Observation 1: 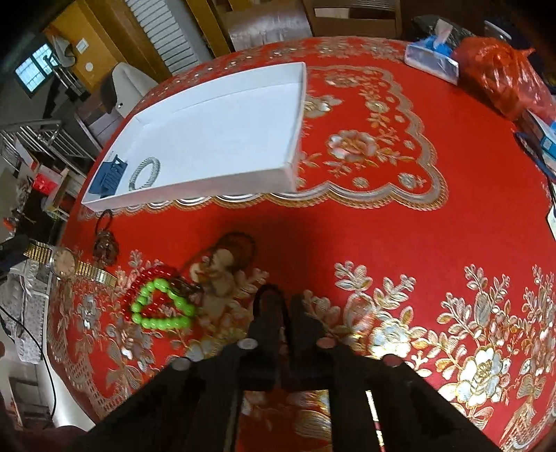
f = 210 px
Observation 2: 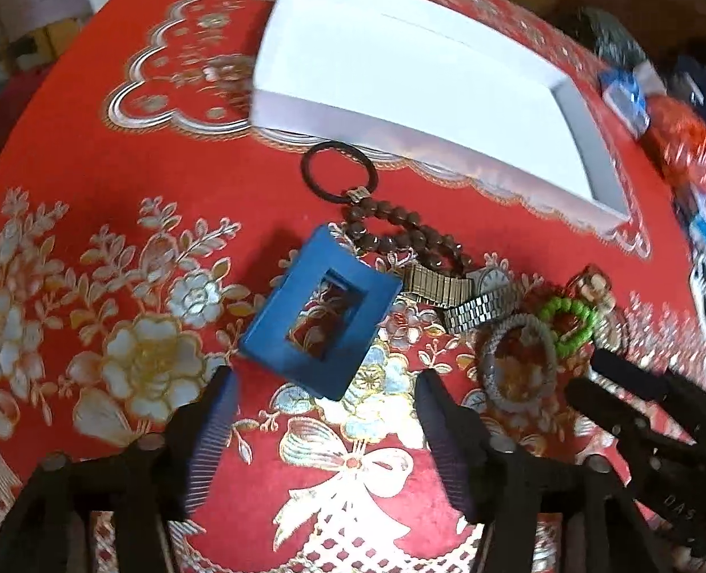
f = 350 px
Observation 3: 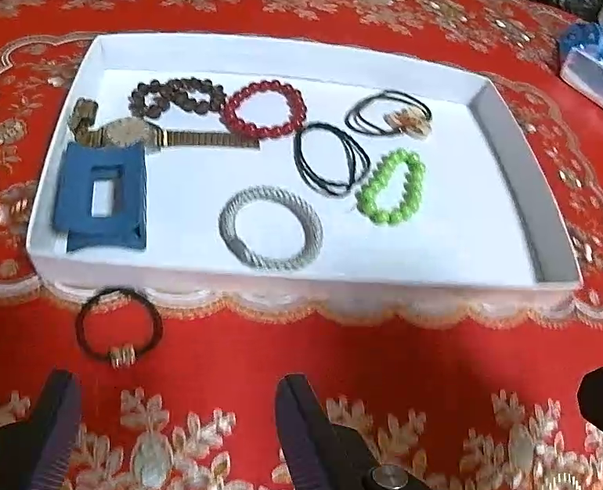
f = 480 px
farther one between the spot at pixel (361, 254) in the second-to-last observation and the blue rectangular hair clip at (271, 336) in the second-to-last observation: spot at pixel (361, 254) in the second-to-last observation
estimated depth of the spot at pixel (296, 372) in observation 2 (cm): 14.0
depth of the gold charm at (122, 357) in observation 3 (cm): 22.5
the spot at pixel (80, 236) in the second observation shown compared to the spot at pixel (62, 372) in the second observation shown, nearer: spot at pixel (62, 372) in the second observation shown
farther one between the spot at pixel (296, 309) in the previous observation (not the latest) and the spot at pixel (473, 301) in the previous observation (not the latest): spot at pixel (473, 301) in the previous observation (not the latest)
